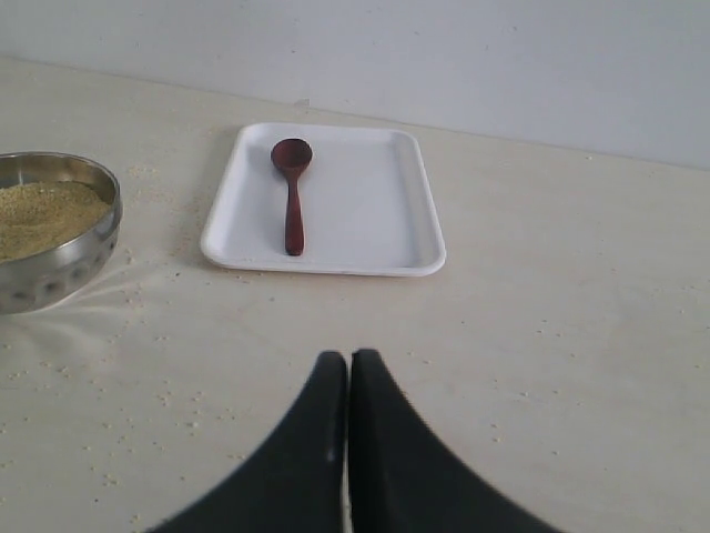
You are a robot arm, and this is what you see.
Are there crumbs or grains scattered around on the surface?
Yes, small grains are scattered across it.
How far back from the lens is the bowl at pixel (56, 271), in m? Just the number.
0.327
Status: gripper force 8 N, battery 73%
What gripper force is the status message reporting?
The gripper force is reported as 8 N.
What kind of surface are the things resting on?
A pale, light-coloured tabletop
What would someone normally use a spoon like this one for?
Scooping, stirring or serving food
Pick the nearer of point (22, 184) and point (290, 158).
point (22, 184)
